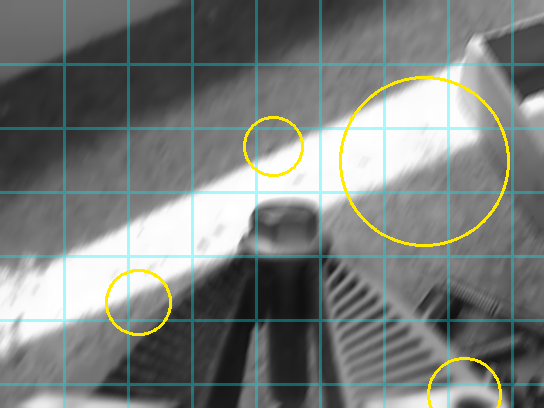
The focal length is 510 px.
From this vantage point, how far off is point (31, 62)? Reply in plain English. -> The camera is 41.8 centimetres from point (31, 62).
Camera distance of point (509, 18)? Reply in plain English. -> Estimated at 35.2 centimetres.
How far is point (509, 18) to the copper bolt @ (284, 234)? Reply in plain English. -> 32.1 centimetres
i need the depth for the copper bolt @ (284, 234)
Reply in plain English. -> It's roughly 11.8 centimetres from the lens.
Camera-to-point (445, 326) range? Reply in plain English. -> I'd say 25.5 centimetres.
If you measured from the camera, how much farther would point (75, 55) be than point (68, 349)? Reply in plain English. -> About 12.1 centimetres.
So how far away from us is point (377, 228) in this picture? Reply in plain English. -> 29.6 centimetres from the camera.
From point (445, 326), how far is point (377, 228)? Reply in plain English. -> Best guess: 6.8 centimetres.
